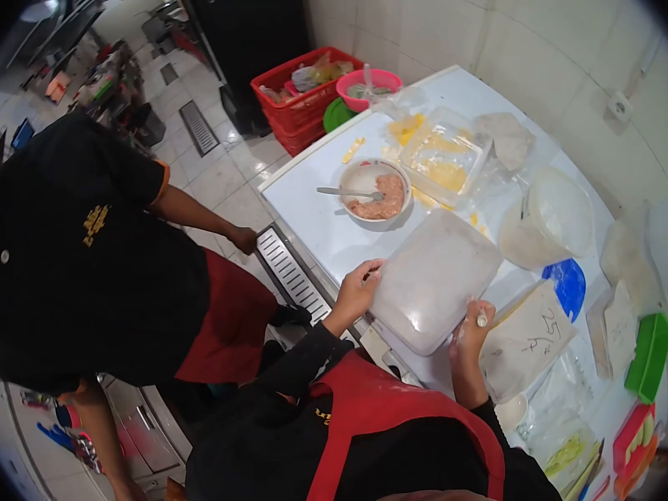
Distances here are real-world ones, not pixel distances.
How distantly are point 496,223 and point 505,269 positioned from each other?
11.1cm

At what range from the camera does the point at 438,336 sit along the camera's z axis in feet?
1.210

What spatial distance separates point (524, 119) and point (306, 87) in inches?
50.26

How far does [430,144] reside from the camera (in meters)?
0.580

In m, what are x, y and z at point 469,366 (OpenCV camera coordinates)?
(0.206, 0.177, 0.326)

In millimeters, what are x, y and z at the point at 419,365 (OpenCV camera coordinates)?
(164, 221, 442)

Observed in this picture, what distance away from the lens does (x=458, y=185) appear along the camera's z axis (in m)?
0.537

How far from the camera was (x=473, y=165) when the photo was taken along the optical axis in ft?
1.798

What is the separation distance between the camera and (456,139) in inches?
22.85

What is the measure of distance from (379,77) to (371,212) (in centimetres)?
94.0

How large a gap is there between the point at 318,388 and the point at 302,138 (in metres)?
1.385

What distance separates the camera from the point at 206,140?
1.884m

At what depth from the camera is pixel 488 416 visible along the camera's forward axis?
30.0cm

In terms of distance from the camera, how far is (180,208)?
52.5cm

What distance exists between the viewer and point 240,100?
4.540ft

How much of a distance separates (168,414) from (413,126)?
1.092 metres

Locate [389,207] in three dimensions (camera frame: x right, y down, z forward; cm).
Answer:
(10.3, -8.0, 47.3)

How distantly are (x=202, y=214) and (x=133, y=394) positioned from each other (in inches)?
25.45
